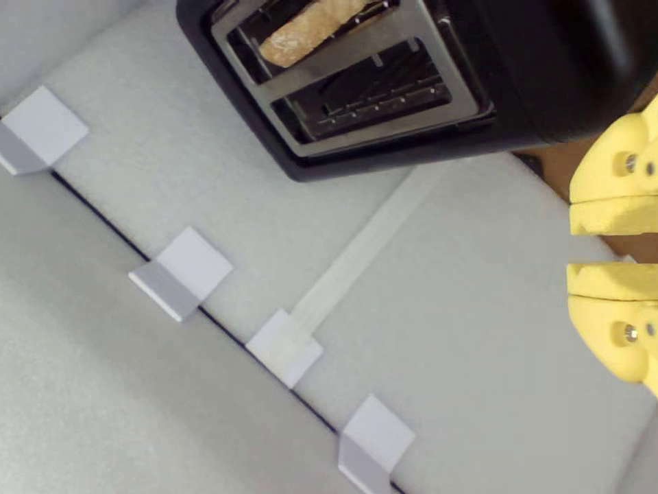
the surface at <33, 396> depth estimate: 35.2 centimeters
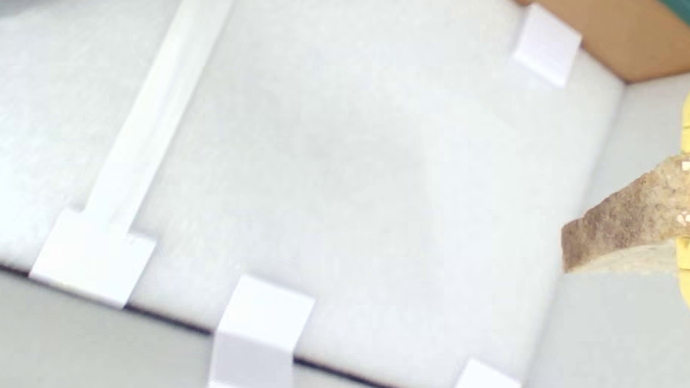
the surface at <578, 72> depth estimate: 59.6 centimeters
